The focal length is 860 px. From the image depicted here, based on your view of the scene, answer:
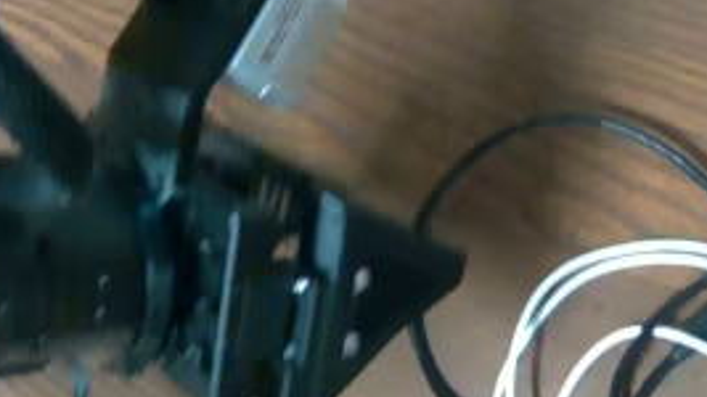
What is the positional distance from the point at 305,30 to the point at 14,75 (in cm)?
8.8

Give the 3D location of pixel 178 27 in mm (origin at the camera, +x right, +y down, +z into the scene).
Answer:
(-45, -45, 248)

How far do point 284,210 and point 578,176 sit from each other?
0.157 m

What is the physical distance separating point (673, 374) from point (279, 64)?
183mm

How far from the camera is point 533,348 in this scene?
1.113ft

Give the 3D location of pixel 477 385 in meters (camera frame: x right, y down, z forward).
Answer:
(0.052, 0.077, 0.346)

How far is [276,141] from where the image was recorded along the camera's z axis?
1.434 ft

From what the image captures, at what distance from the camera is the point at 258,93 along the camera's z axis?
0.258m

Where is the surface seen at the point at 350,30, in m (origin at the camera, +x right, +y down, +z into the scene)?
(0.001, -0.082, 0.436)

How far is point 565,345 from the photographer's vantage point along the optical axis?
13.11 inches

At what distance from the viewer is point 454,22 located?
40.7 cm

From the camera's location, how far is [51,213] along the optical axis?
23.4 cm

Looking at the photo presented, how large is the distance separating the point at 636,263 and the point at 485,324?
0.068 meters

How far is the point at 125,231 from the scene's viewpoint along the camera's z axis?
0.799 ft

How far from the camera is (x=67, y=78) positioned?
1.727 feet

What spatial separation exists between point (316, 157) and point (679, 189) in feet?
0.571

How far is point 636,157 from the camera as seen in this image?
0.342m
